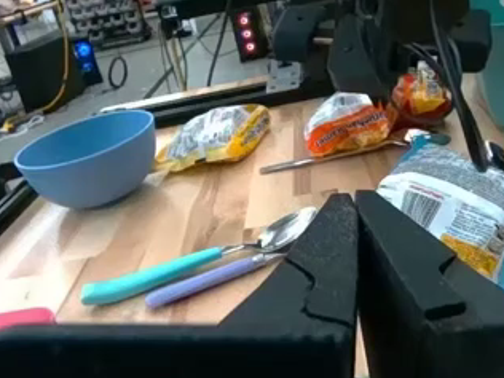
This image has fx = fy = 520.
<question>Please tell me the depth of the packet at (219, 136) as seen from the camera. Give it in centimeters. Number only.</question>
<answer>57.4</answer>
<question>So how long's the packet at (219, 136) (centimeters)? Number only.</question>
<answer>12.2</answer>
